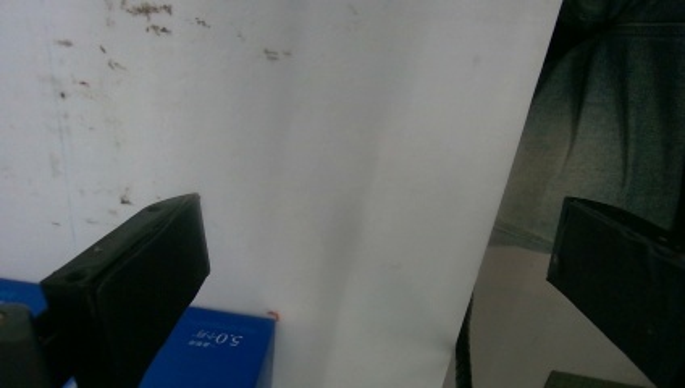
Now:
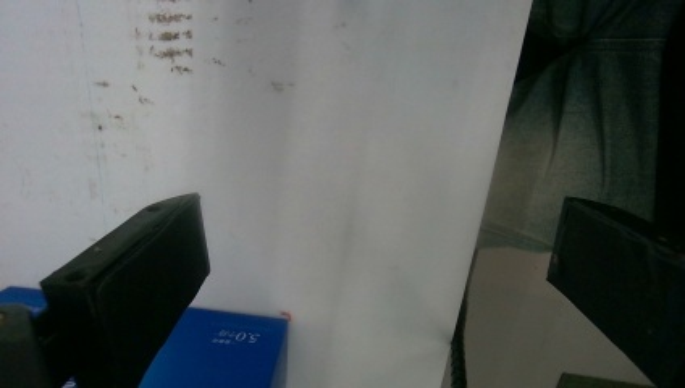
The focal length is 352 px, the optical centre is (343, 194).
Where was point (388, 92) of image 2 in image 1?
[399, 68]
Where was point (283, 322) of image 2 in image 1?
[270, 322]
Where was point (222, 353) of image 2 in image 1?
[198, 357]
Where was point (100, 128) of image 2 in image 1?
[63, 96]
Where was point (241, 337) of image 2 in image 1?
[222, 339]
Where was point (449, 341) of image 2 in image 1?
[453, 348]
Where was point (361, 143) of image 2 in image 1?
[365, 125]
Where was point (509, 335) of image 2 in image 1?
[501, 332]
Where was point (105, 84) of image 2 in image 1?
[68, 44]
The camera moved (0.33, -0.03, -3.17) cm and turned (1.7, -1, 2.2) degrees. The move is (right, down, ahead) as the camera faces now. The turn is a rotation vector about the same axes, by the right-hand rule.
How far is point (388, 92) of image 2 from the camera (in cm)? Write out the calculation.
In image 1: (399, 68)
Lens distortion: small
Corrected for the turn = (399, 68) rotated by (-1.7, 1, -2.2) degrees = (400, 77)
Shift in y = 77 - 92 = -15 px
Pixels from centre = 77 - 194 = -117 px
Depth = (focal length × move down - pixels from centre × move ahead) / shift = (352 × (-0.03) - (-117) × (-3.17)) / (-15) = (-10.56 - 370.89) / (-15) = -381.45 / (-15) = 25.4 cm
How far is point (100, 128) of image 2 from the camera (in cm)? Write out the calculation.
In image 1: (63, 96)
Lens distortion: small
Corrected for the turn = (63, 96) rotated by (-1.7, 1, -2.2) degrees = (72, 119)
Shift in x = 72 - 100 = -28 px
Pixels from centre = 72 - 343 = -271 px
Depth = (focal length × move right - pixels from centre × move ahead) / shift = (352 × 0.33 - (-271) × (-3.17)) / (-28) = (116.16 - 859.07) / (-28) = -742.91 / (-28) = 26.5 cm
